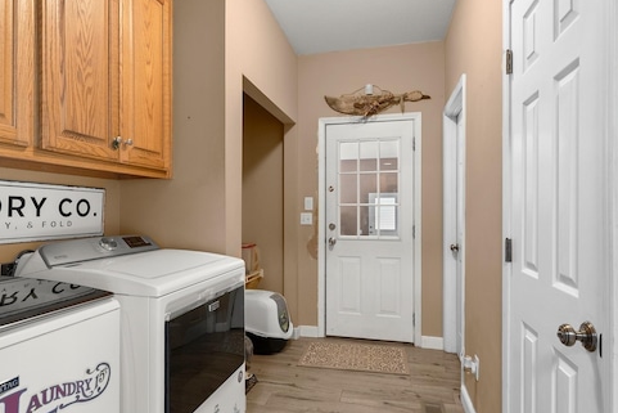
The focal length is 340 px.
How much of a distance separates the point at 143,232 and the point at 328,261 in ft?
5.98

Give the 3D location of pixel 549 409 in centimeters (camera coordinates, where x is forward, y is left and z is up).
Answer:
(106, -75, -63)

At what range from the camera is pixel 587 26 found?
88 centimetres

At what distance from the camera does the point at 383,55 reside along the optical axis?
322 cm

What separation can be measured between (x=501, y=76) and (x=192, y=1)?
166cm

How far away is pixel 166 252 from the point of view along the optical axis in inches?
69.0

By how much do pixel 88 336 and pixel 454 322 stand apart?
2817 millimetres

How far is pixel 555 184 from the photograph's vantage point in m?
1.05

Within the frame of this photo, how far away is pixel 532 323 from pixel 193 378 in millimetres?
1287

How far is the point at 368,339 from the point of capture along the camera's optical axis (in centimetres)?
327

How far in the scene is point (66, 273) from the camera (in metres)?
1.31

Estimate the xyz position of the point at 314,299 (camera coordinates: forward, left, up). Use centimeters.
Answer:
(334, -5, -91)

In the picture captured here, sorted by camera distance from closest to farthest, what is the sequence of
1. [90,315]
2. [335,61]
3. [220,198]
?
[90,315] → [220,198] → [335,61]

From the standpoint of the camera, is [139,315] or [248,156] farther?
[248,156]

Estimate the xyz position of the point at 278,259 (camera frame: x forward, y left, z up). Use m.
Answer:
(3.45, 0.31, -0.53)

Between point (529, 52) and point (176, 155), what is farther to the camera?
point (176, 155)

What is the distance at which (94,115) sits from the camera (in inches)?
58.0

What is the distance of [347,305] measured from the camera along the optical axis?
10.8 ft

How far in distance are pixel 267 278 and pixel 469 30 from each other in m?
2.63

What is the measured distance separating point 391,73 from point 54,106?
2696 millimetres

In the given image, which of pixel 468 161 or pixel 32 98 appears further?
pixel 468 161

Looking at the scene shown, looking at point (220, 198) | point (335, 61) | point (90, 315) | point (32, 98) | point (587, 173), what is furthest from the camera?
point (335, 61)

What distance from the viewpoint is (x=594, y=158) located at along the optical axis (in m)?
0.86
